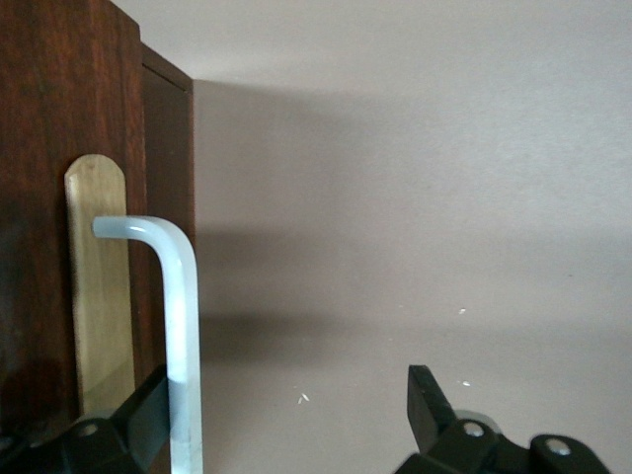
(1) What depth does the camera see point (110, 213) at?
A) 5 cm B) 9 cm C) 14 cm D) 24 cm
Solution: C
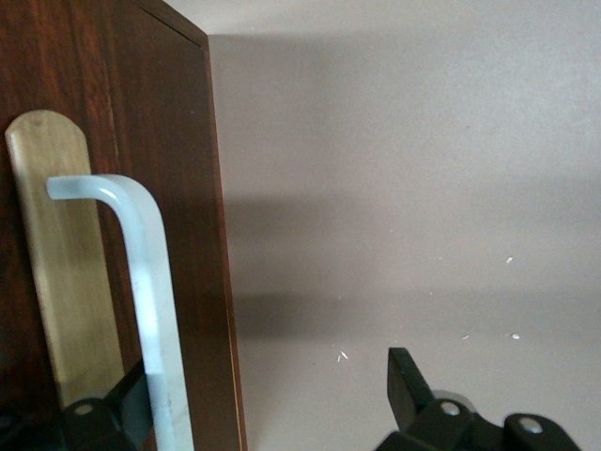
(2) What depth does the camera see point (399, 194) at?
A) 11 cm B) 25 cm
Solution: B
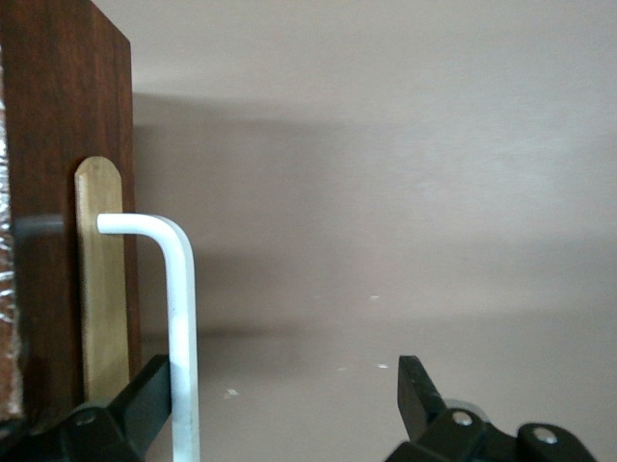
(3) What depth does the camera see point (291, 28) at?
A) 28 cm B) 13 cm
Solution: A
